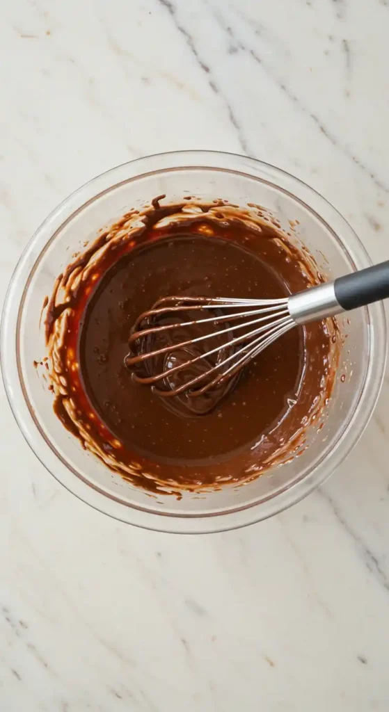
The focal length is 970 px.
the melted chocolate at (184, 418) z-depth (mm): 597
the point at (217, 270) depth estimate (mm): 596
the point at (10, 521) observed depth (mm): 615
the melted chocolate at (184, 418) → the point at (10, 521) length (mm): 130
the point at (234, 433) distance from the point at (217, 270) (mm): 102
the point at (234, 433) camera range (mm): 599
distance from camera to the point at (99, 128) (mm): 600
